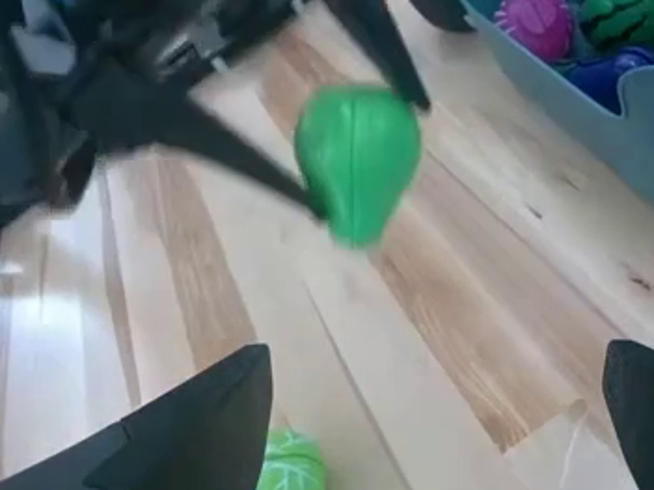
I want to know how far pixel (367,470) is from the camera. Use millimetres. 292 mm
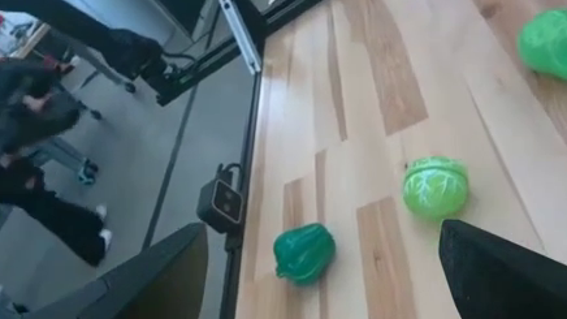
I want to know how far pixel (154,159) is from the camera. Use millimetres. 2893 mm
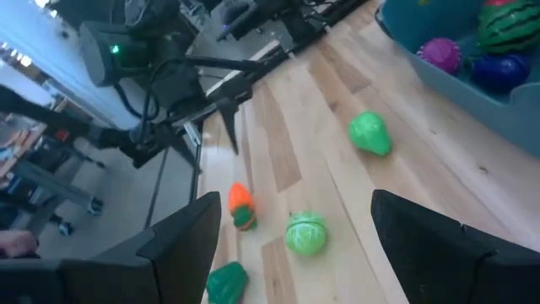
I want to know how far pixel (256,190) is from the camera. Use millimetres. 465 mm
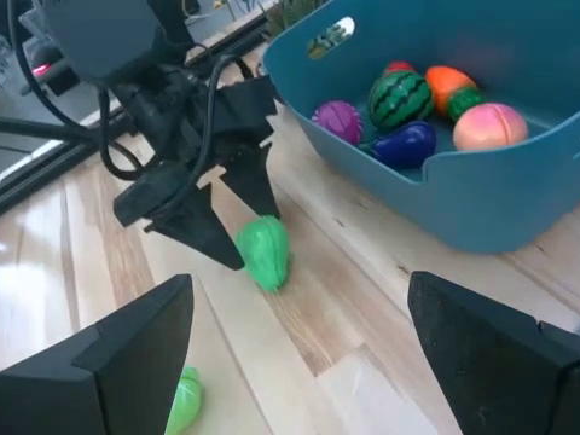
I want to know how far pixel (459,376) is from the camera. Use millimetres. 85 mm
